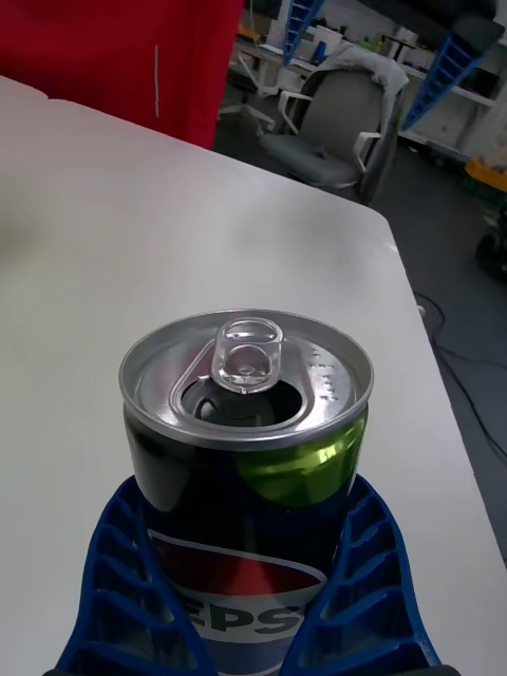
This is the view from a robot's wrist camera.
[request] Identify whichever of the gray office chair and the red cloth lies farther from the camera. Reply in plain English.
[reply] The gray office chair is further.
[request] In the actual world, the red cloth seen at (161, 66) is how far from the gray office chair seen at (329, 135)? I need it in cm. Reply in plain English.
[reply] My estimate is 183.0 cm.
